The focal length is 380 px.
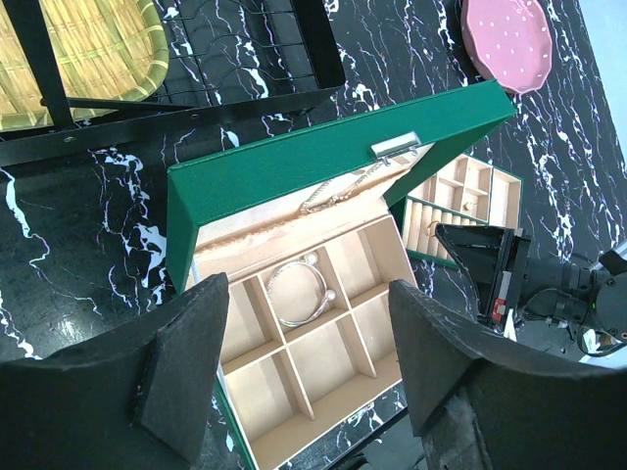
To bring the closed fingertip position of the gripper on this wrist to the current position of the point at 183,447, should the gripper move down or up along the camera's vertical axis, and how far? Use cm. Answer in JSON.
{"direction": "down", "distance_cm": 3.5}

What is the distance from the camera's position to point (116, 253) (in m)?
0.34

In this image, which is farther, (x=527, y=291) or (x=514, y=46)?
(x=514, y=46)

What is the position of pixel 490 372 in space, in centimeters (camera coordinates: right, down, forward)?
(3.1, 2.4, 6.8)

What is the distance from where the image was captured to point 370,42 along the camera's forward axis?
48.9cm

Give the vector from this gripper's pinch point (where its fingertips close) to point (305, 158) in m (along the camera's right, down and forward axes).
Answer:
(-0.003, -0.058, 0.037)

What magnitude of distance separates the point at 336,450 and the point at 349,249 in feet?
0.74

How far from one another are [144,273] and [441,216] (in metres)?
0.36

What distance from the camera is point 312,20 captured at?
1.281 ft

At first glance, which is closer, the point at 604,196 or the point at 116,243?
the point at 116,243

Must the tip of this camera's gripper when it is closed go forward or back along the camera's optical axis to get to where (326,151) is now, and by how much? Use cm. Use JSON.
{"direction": "forward", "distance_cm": 4.2}

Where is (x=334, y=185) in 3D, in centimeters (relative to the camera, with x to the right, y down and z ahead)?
(1.4, -3.9, 28.3)

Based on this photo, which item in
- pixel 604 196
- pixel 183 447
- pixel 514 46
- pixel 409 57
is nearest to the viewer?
pixel 183 447

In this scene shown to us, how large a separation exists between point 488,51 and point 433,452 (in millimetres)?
635

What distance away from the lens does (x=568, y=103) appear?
68.1 centimetres

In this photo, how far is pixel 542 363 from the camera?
0.07m

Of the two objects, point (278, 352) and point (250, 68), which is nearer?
point (278, 352)

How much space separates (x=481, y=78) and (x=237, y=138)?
406 mm

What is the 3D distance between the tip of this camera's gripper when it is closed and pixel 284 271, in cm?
25.7

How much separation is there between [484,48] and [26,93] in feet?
1.92

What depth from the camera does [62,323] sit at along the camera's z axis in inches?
12.47

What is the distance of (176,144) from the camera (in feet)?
1.22

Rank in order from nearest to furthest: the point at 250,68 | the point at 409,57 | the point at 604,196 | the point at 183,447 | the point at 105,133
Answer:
1. the point at 183,447
2. the point at 105,133
3. the point at 250,68
4. the point at 409,57
5. the point at 604,196

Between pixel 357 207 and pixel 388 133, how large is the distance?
0.481 feet

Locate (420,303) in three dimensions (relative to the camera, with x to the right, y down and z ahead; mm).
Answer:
(32, 19, 114)

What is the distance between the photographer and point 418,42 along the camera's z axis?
0.53 m

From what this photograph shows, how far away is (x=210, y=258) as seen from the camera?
28.6cm
